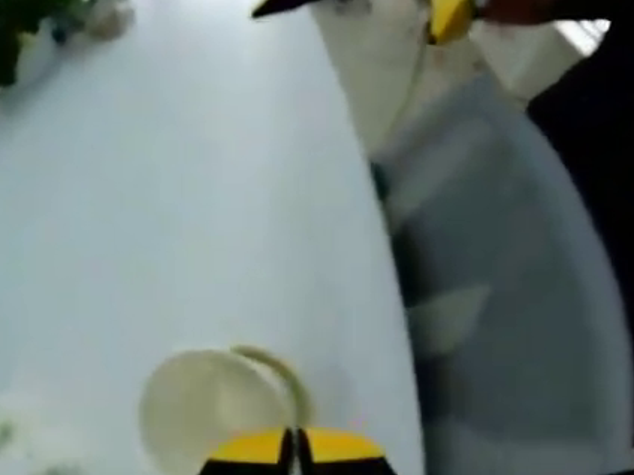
- From the surface at (120, 229), how far is the surface at (269, 130), in centimetres? Round it. Digits only.
= 20
- Tell me how far into the scene the surface at (482, 217) sits, measured from the camera. (Unit: centimetres) Round it. Digits only.
= 25
- Depth of the surface at (269, 130) from the viewer, in centimetres? Round it. Digits only.
= 35
- What's the distance from my viewpoint to the surface at (84, 145), in centimetres? Round it. Digits only.
= 32
- Determine whether the surface at (120, 229) is positioned farther from the camera than the surface at (506, 175). True or false?
= True.
- depth of the surface at (524, 433)
(Unit: centimetres) Round it. Digits only.
= 19
- How far away from the viewer does the surface at (362, 292) sit, in centimetres? Round it. Digits only.
= 28
